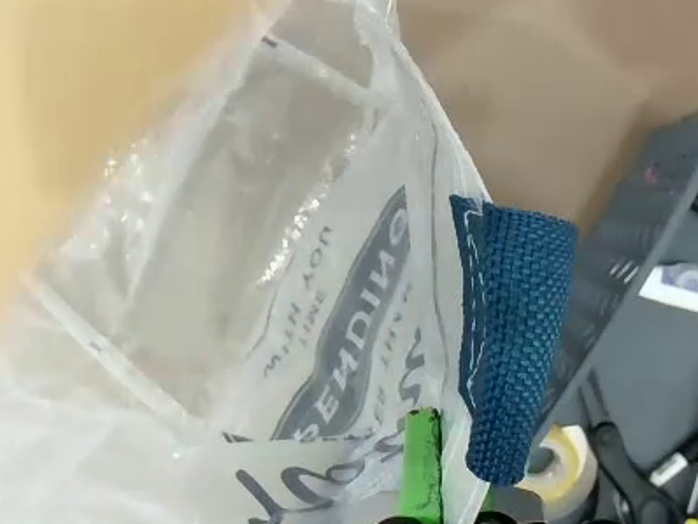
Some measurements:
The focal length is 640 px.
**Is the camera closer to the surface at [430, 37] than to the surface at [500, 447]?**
No.

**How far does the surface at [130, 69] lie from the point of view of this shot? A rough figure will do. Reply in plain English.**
The camera sees the surface at [130, 69] at a depth of 38 centimeters.

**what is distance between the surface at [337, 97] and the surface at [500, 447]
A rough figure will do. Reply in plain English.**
The real-world distance between the surface at [337, 97] and the surface at [500, 447] is approximately 27 centimeters.

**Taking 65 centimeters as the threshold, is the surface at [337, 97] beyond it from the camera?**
No.

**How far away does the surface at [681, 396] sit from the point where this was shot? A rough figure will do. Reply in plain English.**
The picture puts the surface at [681, 396] at a depth of 36 centimeters.

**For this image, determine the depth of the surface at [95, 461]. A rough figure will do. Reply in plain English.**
From where the picture was taken, the surface at [95, 461] is about 37 centimeters away.

